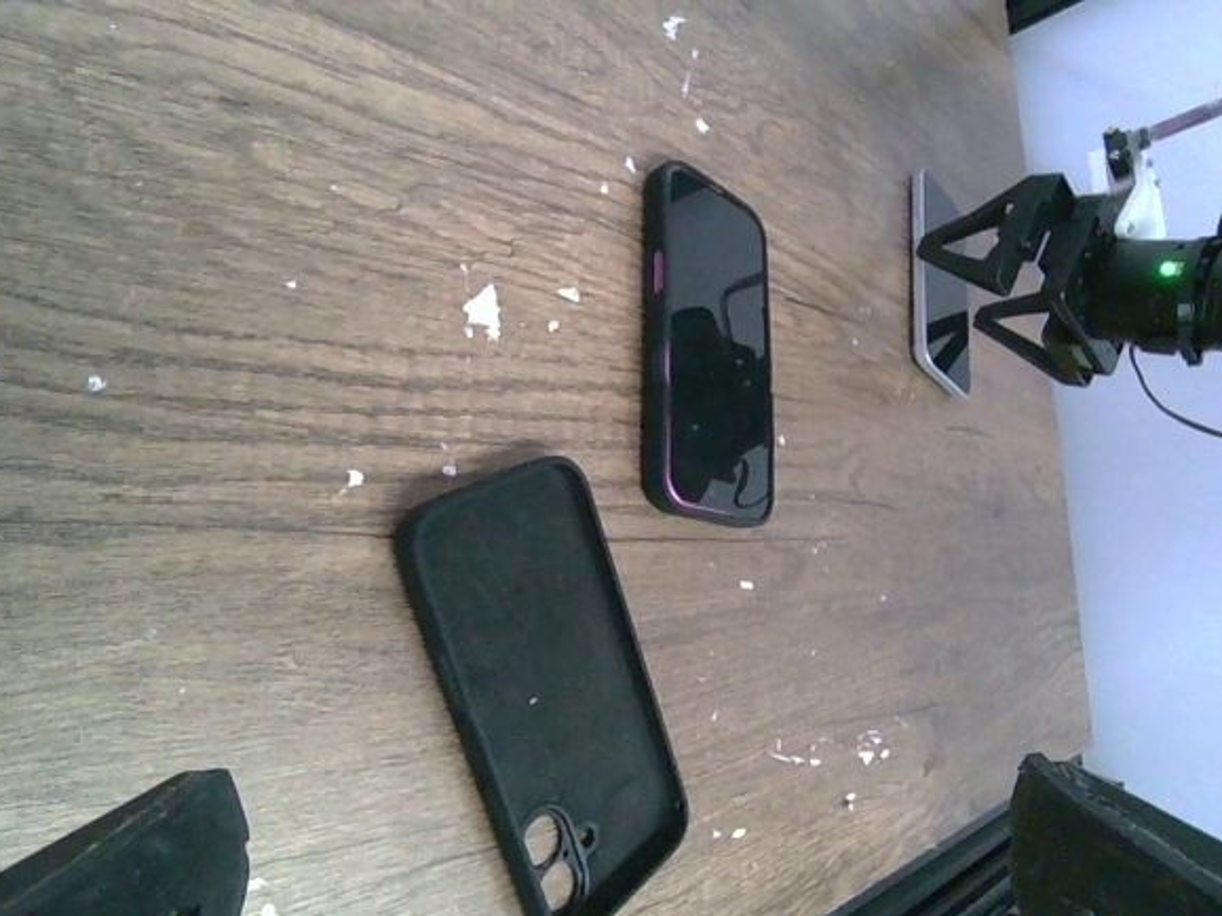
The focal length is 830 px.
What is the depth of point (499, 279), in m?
0.286
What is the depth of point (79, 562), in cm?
18.8
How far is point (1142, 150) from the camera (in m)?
0.471
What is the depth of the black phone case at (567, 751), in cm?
28.2
